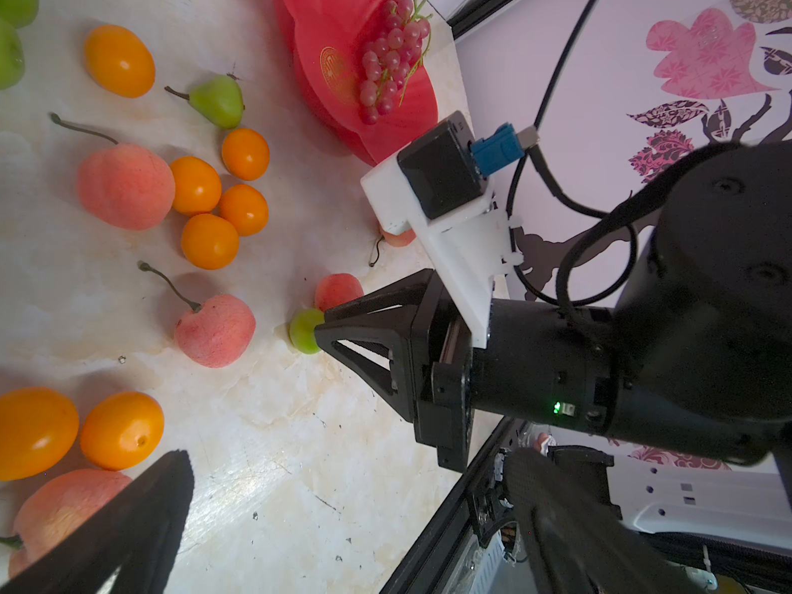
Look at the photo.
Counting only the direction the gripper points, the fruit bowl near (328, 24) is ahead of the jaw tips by 384 mm.
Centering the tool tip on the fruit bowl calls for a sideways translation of 16 mm to the left.
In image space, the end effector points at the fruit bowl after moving up.
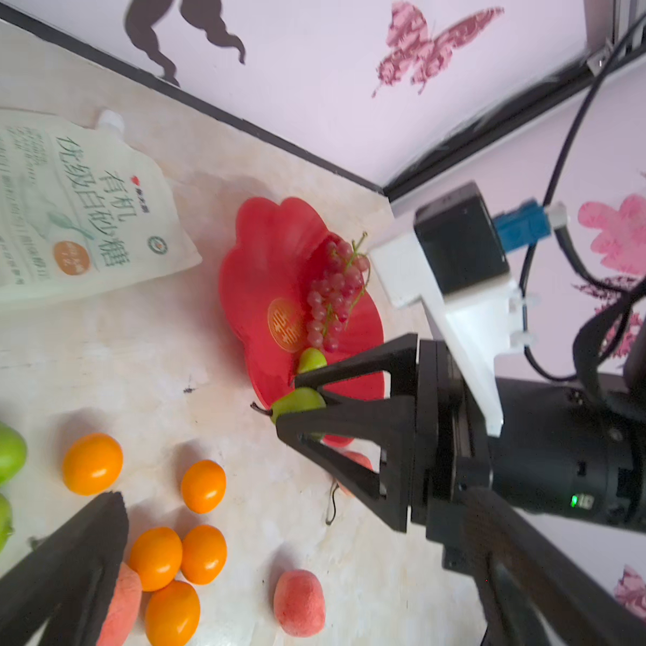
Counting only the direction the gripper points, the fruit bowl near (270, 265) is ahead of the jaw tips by 336 mm.
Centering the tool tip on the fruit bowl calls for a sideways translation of 20 mm to the left.
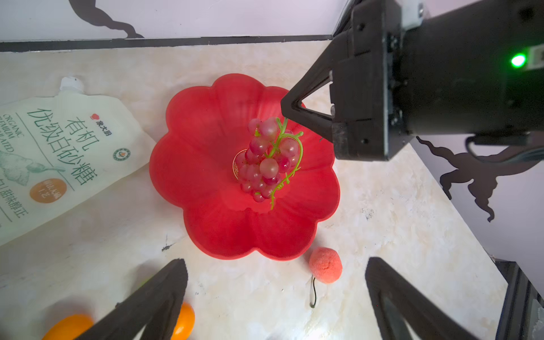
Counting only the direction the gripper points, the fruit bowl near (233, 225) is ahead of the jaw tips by 119 mm.
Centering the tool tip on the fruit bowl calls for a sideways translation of 50 mm to the left.
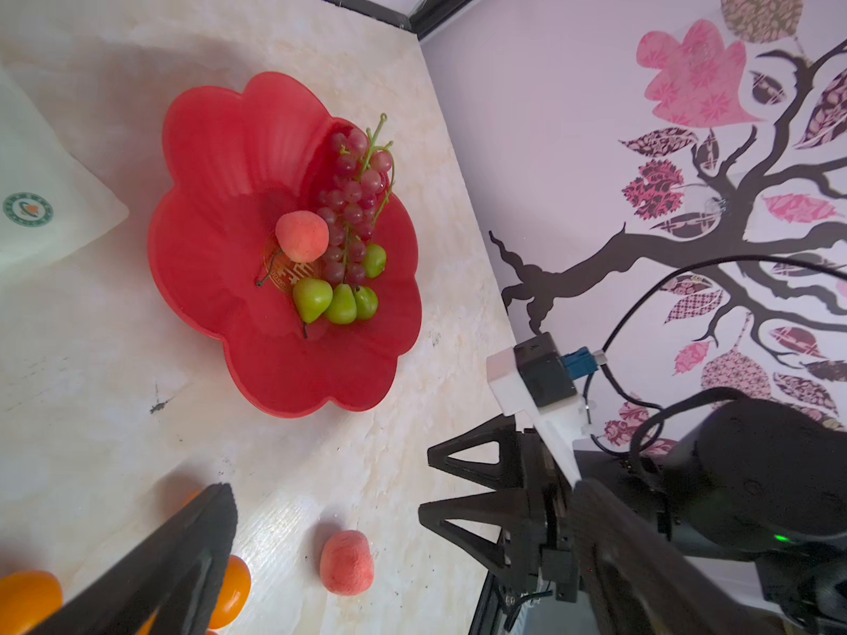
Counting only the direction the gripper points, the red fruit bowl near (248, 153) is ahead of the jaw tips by 238 mm.
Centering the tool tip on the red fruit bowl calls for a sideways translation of 115 mm to the left.
